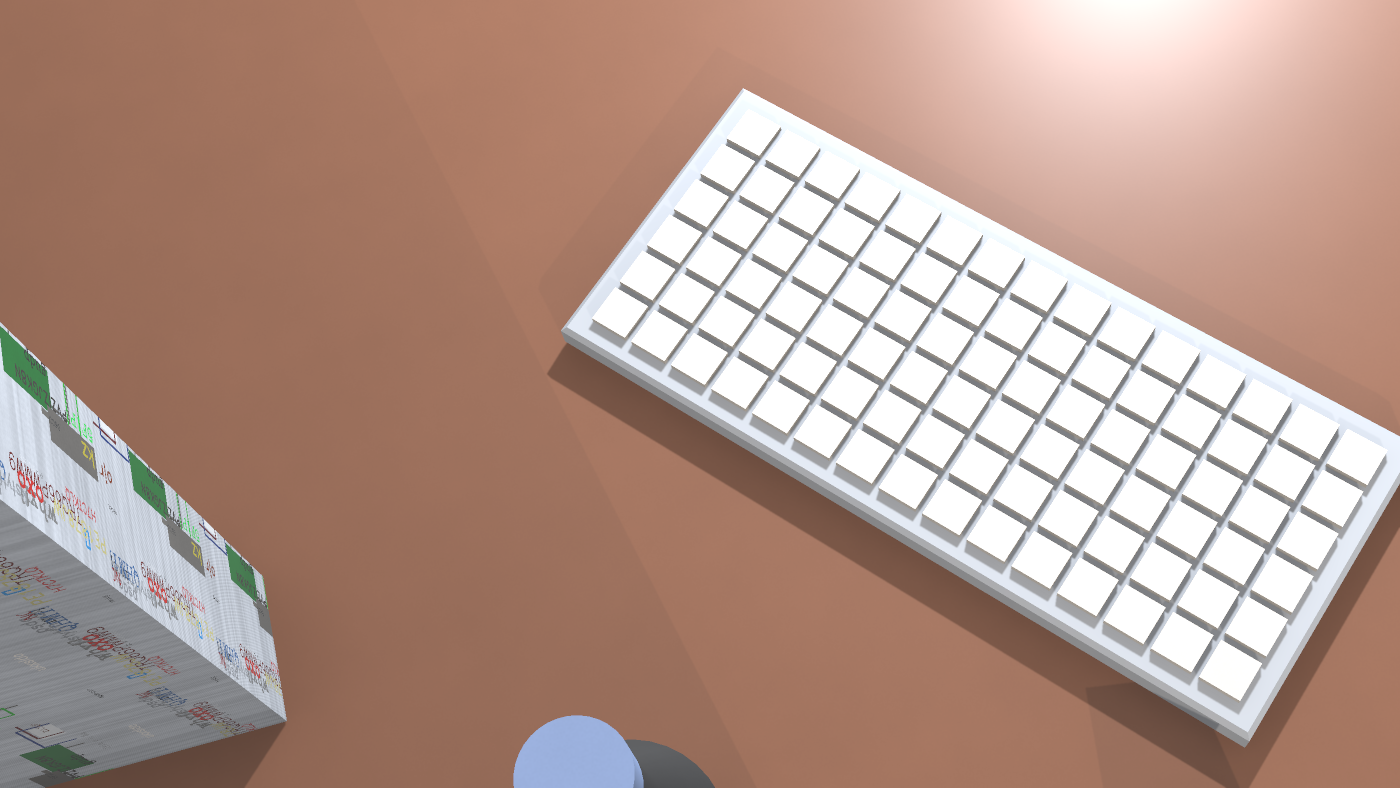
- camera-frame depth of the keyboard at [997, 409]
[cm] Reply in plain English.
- Its depth is about 72.3cm.
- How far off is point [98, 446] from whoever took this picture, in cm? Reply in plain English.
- About 58.7cm from the camera.
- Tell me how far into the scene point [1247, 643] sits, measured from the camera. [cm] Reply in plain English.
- 67.9cm from the camera.
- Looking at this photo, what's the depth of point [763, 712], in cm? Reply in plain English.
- Around 70.5cm.
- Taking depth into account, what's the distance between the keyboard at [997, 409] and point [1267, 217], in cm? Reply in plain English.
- About 14.1cm apart.
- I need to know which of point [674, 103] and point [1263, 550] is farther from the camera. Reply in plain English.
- That's point [674, 103].
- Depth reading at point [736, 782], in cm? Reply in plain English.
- The depth is 69.6cm.
